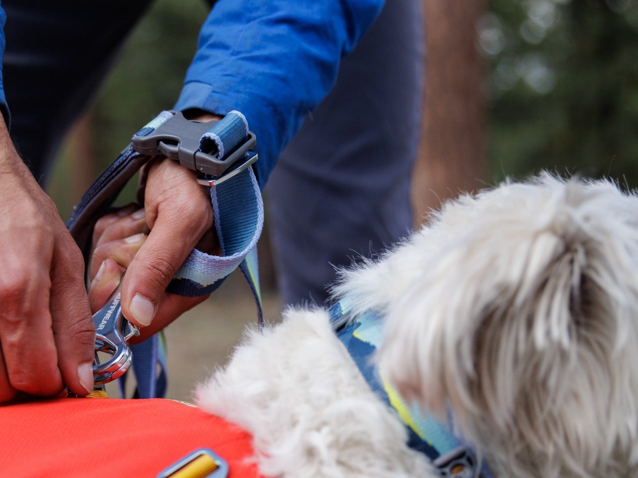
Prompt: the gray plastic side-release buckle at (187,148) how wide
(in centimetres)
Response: 2.7 centimetres

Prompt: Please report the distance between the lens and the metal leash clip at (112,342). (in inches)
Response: 23.2 inches

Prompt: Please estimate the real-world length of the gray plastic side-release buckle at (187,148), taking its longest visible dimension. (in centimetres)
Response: 6.5 centimetres

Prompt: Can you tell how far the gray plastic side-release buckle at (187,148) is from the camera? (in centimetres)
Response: 60.1 centimetres

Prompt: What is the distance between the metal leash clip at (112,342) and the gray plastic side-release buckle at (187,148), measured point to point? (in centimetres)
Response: 11.3 centimetres

